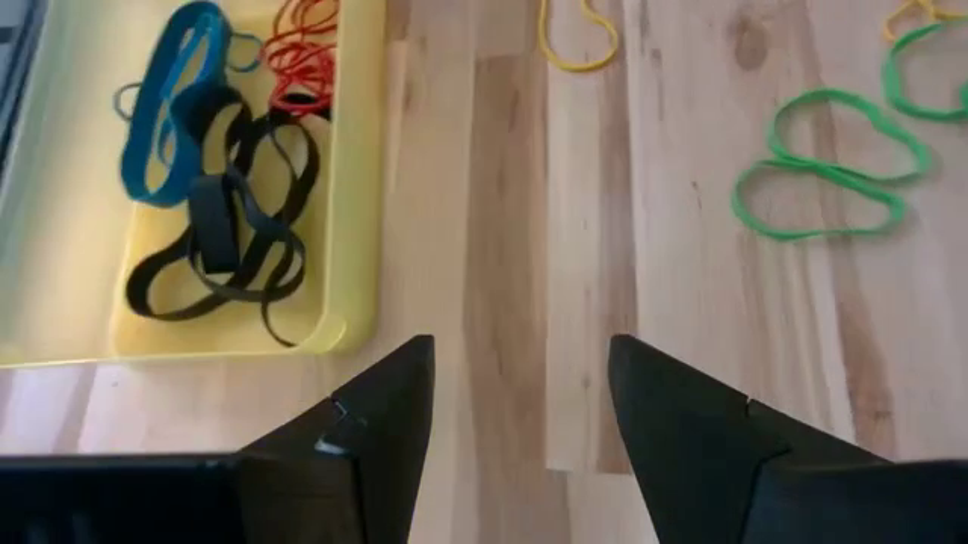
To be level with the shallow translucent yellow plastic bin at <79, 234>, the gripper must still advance 7 inches.
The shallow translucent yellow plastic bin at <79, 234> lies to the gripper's left.
